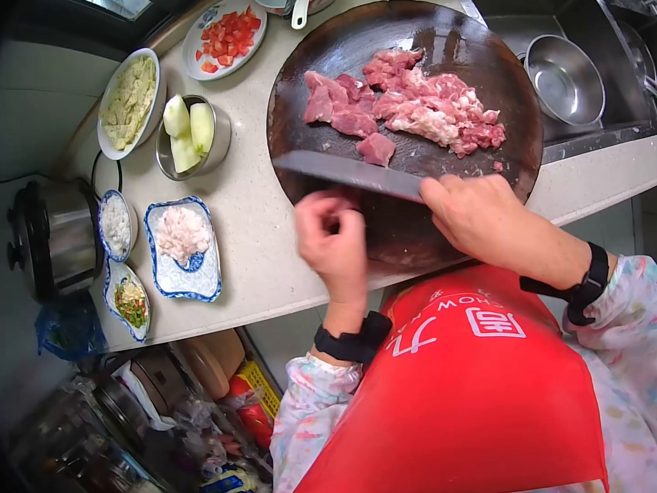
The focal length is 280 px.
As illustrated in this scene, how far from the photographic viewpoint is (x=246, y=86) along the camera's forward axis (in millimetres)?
395

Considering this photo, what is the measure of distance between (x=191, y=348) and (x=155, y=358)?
0.213 m

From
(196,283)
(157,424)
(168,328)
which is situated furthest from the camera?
(157,424)

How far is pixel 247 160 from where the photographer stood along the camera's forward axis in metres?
0.419

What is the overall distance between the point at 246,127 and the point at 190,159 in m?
0.107

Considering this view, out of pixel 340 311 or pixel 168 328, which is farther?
pixel 168 328

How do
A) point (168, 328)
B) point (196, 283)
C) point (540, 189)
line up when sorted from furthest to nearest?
point (168, 328), point (196, 283), point (540, 189)

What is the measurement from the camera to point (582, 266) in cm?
16.2

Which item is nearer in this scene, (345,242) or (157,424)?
(345,242)

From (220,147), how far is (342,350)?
14.15 inches

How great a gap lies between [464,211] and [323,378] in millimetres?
230

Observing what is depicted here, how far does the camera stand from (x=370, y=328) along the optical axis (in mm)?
333

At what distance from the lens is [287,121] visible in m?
0.348

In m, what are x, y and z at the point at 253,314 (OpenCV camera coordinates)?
(-0.138, 0.120, 0.475)

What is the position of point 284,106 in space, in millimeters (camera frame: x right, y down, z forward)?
(-67, -190, 344)

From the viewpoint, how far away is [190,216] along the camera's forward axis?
1.441 ft

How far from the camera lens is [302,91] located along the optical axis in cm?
33.2

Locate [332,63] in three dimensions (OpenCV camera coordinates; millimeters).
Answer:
(-4, -246, 316)

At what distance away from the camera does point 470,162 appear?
304 mm

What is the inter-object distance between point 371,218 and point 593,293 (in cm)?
27.0

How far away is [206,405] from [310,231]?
108.2 centimetres

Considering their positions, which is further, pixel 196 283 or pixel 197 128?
pixel 196 283

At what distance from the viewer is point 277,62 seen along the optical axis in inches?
14.67
